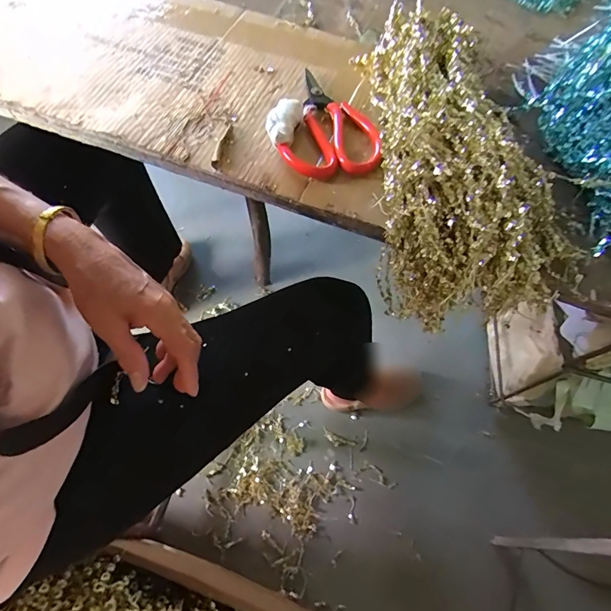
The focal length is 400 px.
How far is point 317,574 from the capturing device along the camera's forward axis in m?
0.873

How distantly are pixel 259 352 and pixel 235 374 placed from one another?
40 millimetres

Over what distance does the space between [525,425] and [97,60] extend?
107.0cm

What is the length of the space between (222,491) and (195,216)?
638 millimetres

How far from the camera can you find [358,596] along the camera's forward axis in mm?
852

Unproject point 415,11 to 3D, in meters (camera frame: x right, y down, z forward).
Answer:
(0.119, -0.317, 0.446)

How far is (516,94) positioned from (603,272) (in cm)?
27.6

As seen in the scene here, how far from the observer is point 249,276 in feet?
3.234

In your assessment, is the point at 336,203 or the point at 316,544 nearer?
the point at 336,203

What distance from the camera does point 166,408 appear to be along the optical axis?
36.0cm

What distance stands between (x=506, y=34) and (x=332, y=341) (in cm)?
48.7

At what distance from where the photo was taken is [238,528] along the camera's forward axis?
0.762m

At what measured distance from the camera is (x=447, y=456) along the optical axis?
0.881 metres

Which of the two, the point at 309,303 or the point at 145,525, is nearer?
the point at 309,303

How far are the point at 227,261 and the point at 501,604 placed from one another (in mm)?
955

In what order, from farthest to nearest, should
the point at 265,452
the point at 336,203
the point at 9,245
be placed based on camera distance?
1. the point at 265,452
2. the point at 336,203
3. the point at 9,245

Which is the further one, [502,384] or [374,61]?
[502,384]

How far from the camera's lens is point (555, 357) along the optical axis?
2.135 feet

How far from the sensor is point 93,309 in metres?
0.305

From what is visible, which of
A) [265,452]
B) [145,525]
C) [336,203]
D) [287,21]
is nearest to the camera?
[336,203]

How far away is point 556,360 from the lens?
652mm

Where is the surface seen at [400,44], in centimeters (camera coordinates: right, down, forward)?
(10.4, -28.7, 45.3)

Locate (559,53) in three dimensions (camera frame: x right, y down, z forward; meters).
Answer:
(0.323, -0.320, 0.525)
